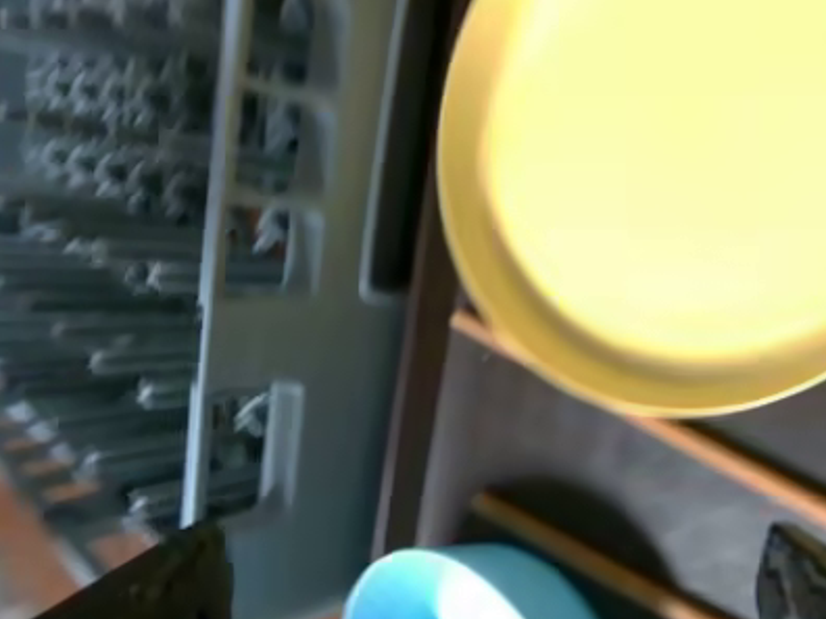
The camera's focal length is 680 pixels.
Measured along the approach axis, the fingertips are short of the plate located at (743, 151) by 14.7 centimetres.
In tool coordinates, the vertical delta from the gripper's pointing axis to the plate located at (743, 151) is 3.6 centimetres up.
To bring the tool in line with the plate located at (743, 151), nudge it right.
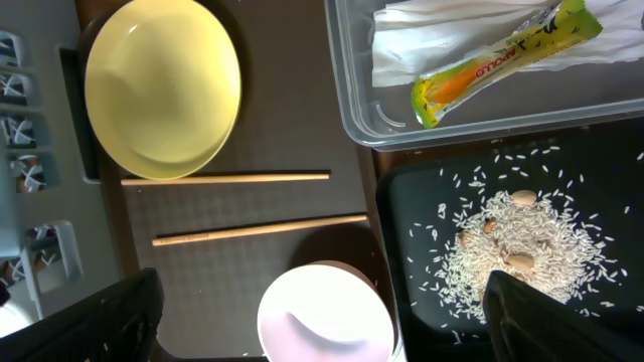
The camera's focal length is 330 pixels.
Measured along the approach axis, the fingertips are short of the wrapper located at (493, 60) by 19.0 centimetres.
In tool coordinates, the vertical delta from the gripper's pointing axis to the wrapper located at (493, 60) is 5.1 centimetres up.
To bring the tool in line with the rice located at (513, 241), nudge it right.
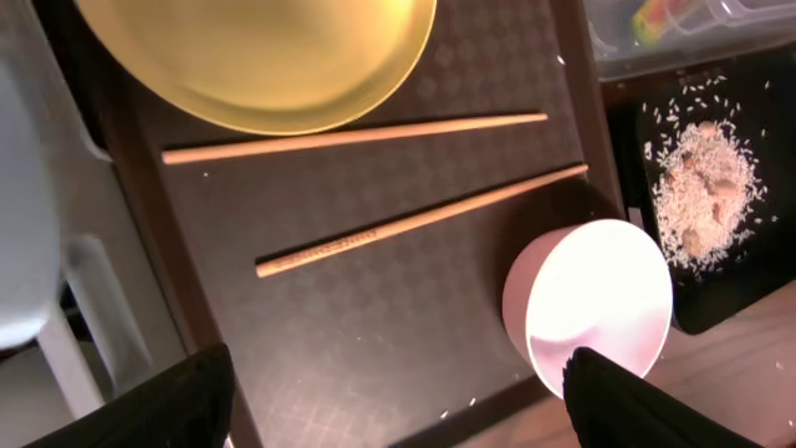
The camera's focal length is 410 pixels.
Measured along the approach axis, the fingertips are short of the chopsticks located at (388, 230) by 15.6 centimetres.
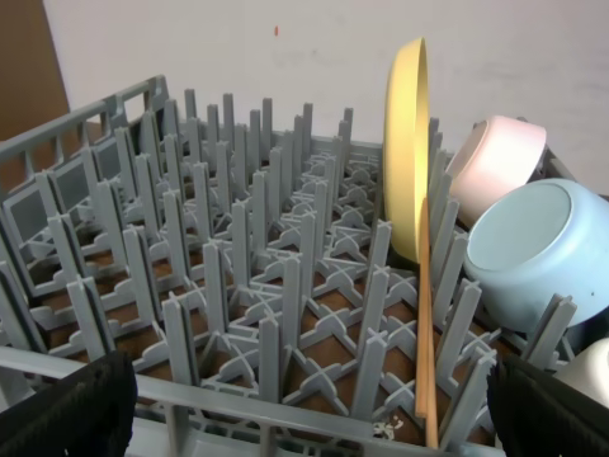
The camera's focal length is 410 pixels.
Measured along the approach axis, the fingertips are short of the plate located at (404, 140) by 20.4 centimetres.
